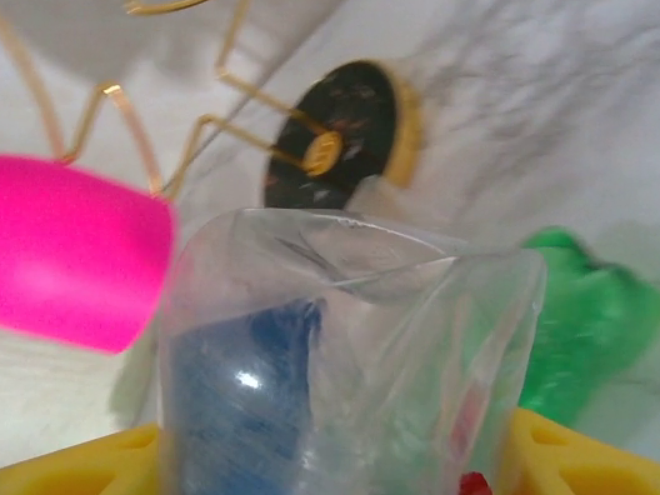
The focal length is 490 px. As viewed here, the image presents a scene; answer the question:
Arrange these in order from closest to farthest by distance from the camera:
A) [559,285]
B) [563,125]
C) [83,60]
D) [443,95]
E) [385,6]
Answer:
1. [559,285]
2. [563,125]
3. [443,95]
4. [385,6]
5. [83,60]

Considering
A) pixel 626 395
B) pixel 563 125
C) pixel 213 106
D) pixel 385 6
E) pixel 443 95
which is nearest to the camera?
pixel 626 395

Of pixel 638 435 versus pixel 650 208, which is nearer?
pixel 638 435

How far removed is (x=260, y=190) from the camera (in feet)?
1.529

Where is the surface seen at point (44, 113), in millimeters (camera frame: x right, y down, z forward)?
(-306, -144, 527)

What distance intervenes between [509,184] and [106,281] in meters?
0.208

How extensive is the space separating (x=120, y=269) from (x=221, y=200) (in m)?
0.317

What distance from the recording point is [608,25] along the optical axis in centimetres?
25.3

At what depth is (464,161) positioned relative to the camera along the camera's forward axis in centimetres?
29.7

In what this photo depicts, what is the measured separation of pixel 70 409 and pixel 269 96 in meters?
0.364

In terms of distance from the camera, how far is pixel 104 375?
490mm

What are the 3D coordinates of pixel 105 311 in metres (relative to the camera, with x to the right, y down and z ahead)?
(-0.096, 0.028, 0.211)

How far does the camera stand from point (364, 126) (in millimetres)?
344

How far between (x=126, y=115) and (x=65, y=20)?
0.118 metres

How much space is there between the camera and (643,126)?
0.226 meters

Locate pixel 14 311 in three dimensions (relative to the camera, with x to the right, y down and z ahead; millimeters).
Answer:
(-130, 27, 202)

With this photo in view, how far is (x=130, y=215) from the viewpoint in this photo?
21.7 centimetres

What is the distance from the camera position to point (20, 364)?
17.19 inches

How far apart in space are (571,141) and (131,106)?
17.96 inches

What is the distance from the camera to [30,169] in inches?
7.94

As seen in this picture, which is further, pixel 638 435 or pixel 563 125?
pixel 563 125

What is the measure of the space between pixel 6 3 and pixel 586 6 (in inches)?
17.93

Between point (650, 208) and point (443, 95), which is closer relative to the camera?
point (650, 208)
